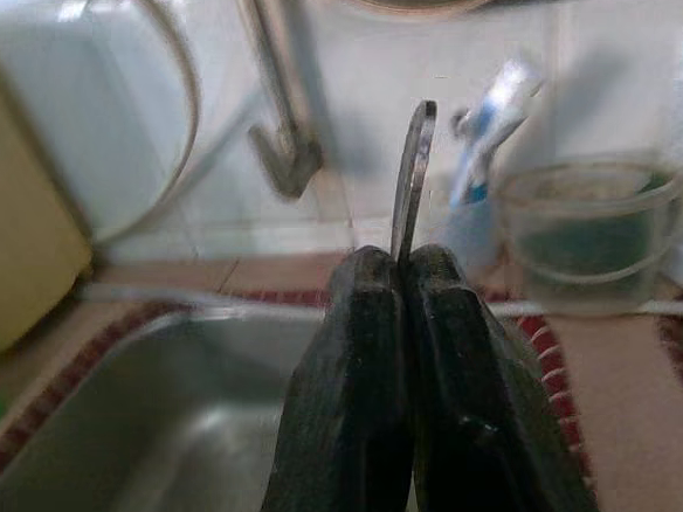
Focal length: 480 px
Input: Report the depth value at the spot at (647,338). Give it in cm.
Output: 32
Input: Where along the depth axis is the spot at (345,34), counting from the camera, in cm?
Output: 37
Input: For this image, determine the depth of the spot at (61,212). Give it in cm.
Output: 51
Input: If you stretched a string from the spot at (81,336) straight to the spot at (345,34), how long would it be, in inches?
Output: 15
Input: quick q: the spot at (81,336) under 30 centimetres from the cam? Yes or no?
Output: No.
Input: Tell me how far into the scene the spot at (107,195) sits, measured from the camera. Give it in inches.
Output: 21
